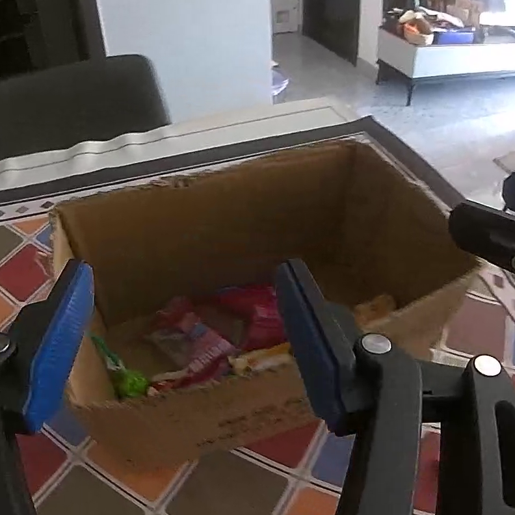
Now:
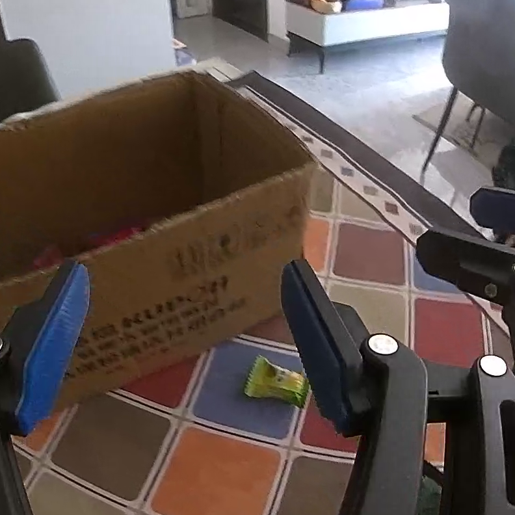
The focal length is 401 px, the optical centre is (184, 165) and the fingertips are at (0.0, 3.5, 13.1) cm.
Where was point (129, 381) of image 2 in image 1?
[252, 440]
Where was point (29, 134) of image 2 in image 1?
[185, 193]
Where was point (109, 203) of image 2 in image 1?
[249, 261]
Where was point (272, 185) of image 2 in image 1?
[447, 291]
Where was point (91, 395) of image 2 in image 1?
[214, 452]
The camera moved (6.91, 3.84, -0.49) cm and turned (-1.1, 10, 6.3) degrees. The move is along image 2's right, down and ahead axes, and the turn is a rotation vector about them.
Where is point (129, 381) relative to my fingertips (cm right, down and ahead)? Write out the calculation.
Match in image 1: (252, 440)
Lens distortion: too large to triangulate
Depth by eye: about 25.3 cm
Right of the camera: about -3.9 cm
Down from the camera: about 15.3 cm
Offset = (right, down, depth) - fingertips = (-3.9, 15.3, 25.3) - (0.0, 3.5, 13.1) = (-3.9, 11.8, 12.2) cm
Between the fingers? no
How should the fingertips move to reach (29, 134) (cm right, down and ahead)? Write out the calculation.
Match in image 1: (185, 193)
Lens distortion: too large to triangulate
Depth by eye: about 27.7 cm
Right of the camera: about -11.3 cm
Down from the camera: about -2.2 cm
Offset = (right, down, depth) - fingertips = (-11.3, -2.2, 27.7) - (0.0, 3.5, 13.1) = (-11.3, -5.7, 14.6) cm
Between the fingers? no
